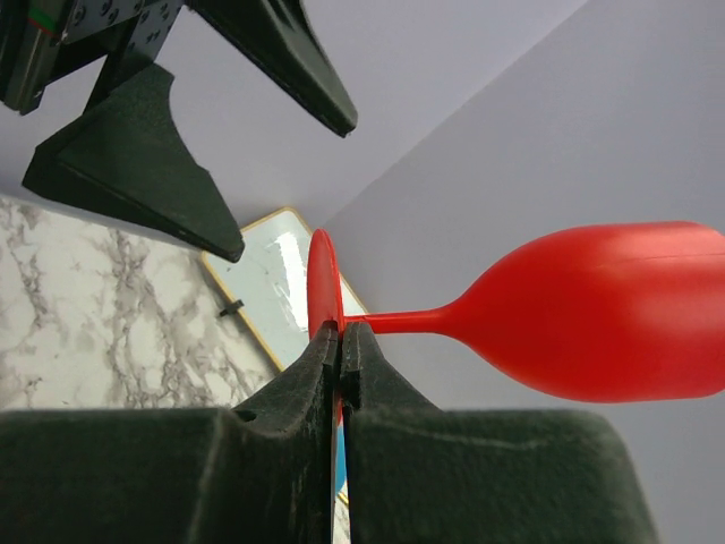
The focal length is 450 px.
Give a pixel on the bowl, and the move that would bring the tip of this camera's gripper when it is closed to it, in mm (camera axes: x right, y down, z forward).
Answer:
[612,312], offset (97, -4, 12)

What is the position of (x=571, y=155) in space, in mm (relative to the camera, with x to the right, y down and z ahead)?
(341, -195, 731)

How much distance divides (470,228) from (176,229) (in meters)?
0.690

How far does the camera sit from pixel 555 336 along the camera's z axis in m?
0.166

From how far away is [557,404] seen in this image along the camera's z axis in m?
0.684

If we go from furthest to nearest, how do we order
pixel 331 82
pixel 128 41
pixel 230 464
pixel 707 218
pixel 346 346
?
pixel 707 218
pixel 128 41
pixel 331 82
pixel 346 346
pixel 230 464

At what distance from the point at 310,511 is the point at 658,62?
0.855 metres

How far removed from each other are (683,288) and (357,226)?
787 mm

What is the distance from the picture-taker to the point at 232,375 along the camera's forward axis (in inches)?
26.83

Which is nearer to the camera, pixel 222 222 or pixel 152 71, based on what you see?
pixel 222 222

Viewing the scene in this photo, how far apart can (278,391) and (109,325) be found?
1.852 ft

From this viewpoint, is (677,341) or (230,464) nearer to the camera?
(230,464)

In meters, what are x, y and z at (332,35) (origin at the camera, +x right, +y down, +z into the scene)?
(-0.043, -0.322, 0.599)

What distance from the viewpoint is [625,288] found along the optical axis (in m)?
0.162

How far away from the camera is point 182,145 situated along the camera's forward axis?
0.619 ft

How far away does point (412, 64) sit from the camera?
702 mm

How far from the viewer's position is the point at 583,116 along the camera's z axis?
729mm

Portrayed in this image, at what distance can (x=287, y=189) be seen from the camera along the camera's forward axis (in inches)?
32.52
